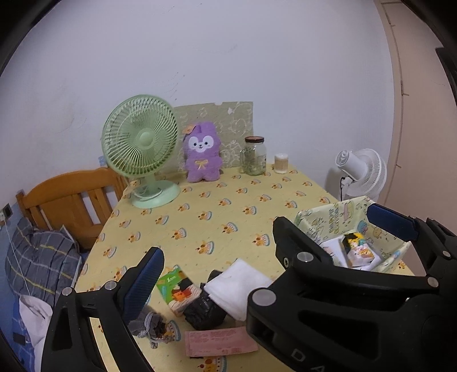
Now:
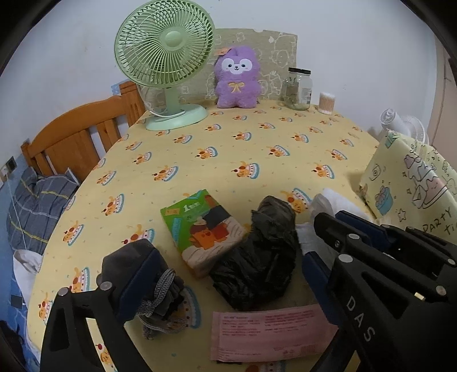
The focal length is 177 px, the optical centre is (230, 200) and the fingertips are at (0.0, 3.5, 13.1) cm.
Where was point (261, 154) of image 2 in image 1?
[216, 232]
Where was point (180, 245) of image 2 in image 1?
[167, 300]
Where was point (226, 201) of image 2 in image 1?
[191, 272]
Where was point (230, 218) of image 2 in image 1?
[192, 285]
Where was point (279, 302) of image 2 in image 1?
[221, 326]
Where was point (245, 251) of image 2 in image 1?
[199, 302]
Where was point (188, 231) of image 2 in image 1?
[171, 293]
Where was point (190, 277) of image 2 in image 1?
[174, 316]
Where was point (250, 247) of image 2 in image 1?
[201, 300]
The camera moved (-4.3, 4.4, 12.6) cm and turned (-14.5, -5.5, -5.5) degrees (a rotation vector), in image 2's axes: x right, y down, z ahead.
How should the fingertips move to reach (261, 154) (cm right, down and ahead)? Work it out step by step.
Match in image 1: (216, 232)
Lens distortion: too large to triangulate
Estimated depth: about 26.9 cm
Right of the camera: about 4.9 cm
Down from the camera: about -7.3 cm
Offset = (right, down, depth) - fingertips = (4.9, -7.3, 26.9) - (0.0, 3.5, 13.1) = (4.9, -10.8, 13.8) cm
Would the fingertips close on that exact spot? no
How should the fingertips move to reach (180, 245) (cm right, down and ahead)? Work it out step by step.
Match in image 1: (167, 300)
Lens distortion: too large to triangulate
Estimated depth: about 13.0 cm
Right of the camera: about -3.9 cm
Down from the camera: about 3.5 cm
Offset = (right, down, depth) - fingertips = (-3.9, 3.5, 13.0) - (0.0, 3.5, 13.1) = (-3.9, 0.0, -0.1) cm
Would the fingertips close on that exact spot? maybe
